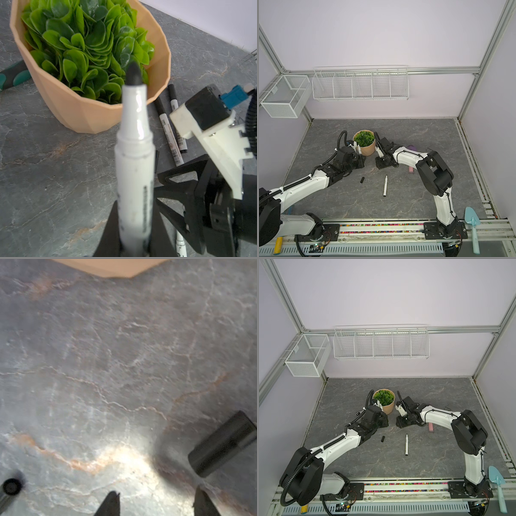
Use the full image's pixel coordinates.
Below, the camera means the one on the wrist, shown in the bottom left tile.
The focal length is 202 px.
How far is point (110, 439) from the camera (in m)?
0.124
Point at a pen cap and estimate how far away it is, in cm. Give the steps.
Location: (223, 443)
Edges: (192, 468), (252, 421)
Apparent span = sqrt((252 - 192)^2 + (468 - 421)^2) = 76 px
Actual span: about 3.7 cm
Distance = focal length * actual span / apparent span = 202 * 3.7 / 76 = 9.8 cm
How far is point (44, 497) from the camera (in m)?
0.144
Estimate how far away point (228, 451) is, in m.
0.099
